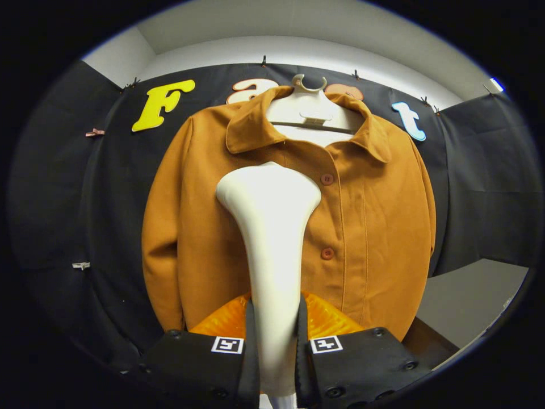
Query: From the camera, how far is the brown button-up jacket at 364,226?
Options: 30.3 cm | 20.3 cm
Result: 20.3 cm
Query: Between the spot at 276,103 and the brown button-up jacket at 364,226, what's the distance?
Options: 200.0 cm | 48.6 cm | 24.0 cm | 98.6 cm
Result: 24.0 cm
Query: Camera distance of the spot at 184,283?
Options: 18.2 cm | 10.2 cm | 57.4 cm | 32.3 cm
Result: 18.2 cm
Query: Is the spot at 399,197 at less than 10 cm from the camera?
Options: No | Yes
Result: No
